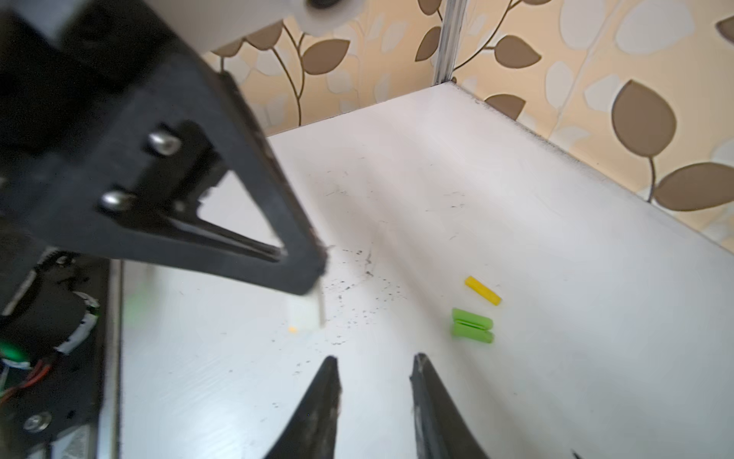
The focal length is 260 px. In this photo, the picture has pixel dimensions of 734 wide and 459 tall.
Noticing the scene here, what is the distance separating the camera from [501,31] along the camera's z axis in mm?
544

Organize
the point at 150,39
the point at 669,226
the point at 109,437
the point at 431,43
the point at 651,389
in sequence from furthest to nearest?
the point at 431,43
the point at 669,226
the point at 651,389
the point at 109,437
the point at 150,39

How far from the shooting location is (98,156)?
71mm

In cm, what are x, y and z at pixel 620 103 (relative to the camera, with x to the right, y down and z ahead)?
(39.9, -18.3, 42.1)

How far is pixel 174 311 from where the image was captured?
11.47 inches

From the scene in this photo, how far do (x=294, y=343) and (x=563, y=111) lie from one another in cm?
59.4

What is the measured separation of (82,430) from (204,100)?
32.6 cm

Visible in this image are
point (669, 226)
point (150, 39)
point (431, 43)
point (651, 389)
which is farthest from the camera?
point (431, 43)

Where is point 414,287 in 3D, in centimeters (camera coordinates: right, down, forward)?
(4.7, 7.4, 31.4)

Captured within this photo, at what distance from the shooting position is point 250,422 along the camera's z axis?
0.232 m

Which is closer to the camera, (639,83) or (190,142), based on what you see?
(190,142)

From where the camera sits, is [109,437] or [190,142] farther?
[109,437]

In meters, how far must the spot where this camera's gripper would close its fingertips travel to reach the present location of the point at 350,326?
0.200

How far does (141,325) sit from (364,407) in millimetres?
257

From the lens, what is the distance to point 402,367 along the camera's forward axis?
0.857 ft

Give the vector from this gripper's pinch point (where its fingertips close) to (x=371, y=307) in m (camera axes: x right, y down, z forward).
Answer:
(-0.004, 0.042, 0.204)

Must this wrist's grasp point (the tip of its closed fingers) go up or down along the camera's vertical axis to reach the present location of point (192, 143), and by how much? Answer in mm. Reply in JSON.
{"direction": "up", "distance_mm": 75}

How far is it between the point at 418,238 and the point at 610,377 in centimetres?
23.8

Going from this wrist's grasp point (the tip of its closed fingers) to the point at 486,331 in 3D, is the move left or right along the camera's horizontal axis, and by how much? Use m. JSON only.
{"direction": "right", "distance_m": 0.119}

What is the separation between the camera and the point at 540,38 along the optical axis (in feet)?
1.600

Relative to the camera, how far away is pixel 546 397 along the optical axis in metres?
0.247

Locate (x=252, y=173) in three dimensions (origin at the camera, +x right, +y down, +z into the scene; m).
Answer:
(-0.040, -0.015, 0.084)

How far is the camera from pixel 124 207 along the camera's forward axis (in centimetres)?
7.9

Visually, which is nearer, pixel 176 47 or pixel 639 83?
pixel 176 47

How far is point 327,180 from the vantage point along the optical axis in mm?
428

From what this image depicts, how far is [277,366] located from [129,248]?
0.732ft

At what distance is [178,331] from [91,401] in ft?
0.242
